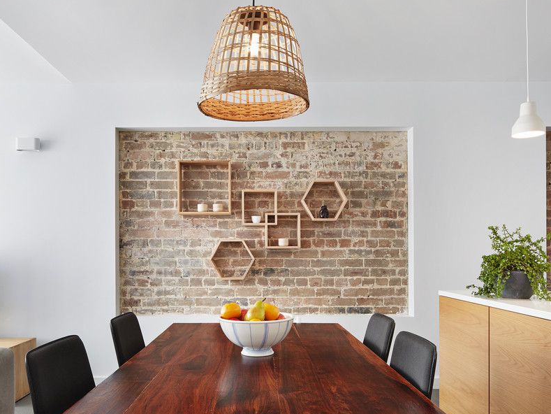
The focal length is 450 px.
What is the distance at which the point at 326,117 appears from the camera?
3.94 metres

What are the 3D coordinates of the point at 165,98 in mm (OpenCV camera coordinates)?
(-975, -959, 3885)

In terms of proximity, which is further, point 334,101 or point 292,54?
point 334,101

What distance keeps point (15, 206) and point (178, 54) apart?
198 centimetres

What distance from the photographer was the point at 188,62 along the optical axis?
3439 mm

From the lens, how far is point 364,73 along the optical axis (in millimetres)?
3768

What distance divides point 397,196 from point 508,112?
1.20 metres

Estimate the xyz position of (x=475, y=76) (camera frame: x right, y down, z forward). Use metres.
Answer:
(1.70, -1.11, 3.90)

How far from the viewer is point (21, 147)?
3.74 m

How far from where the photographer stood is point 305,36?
303cm

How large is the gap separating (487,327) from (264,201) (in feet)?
7.10

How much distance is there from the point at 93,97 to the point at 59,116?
344mm

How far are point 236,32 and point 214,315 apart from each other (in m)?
2.77

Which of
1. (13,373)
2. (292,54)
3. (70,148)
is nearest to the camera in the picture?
(292,54)

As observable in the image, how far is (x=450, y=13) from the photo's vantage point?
274cm

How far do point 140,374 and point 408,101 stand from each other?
3.30 meters

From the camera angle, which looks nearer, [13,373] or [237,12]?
[237,12]

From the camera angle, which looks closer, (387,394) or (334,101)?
(387,394)

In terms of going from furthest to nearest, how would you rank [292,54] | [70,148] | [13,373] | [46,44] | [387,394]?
[70,148]
[46,44]
[13,373]
[292,54]
[387,394]

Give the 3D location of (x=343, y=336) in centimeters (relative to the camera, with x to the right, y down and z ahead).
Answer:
(34, 64, 226)

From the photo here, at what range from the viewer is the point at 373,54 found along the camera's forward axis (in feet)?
11.0

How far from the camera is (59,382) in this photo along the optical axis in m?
1.55

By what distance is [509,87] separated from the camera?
4.06 meters
